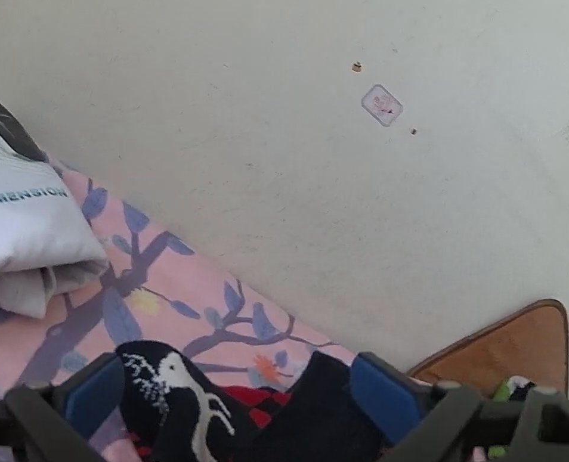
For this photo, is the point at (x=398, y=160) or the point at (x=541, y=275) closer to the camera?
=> point at (x=398, y=160)
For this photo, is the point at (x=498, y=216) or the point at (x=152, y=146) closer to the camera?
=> point at (x=152, y=146)
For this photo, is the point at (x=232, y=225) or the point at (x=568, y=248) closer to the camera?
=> point at (x=232, y=225)
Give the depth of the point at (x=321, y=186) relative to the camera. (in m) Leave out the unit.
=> 0.378
